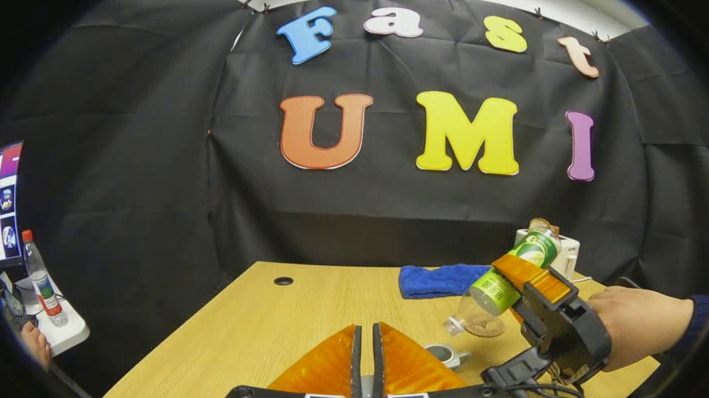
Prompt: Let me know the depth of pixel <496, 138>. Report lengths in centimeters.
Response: Close to 69.6 centimeters.

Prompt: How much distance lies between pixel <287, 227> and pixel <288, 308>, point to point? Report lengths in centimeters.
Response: About 36.0 centimeters.

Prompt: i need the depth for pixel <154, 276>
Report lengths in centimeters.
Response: Roughly 51.2 centimeters from the viewpoint.

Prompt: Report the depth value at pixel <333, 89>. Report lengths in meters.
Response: Pixel <333, 89> sits about 0.796 meters away.

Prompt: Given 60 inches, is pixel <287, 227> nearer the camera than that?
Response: Yes

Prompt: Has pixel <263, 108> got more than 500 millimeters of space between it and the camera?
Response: Yes

